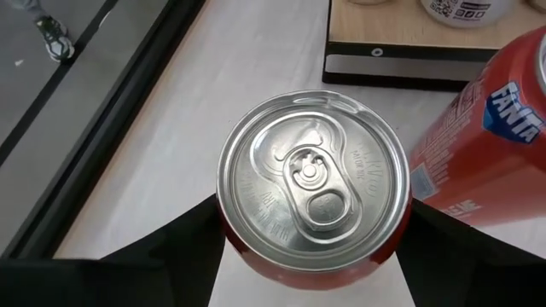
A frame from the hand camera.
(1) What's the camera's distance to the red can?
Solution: Estimated at 7.9cm.
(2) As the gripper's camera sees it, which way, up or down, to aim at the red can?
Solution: It has to go up to point at the red can.
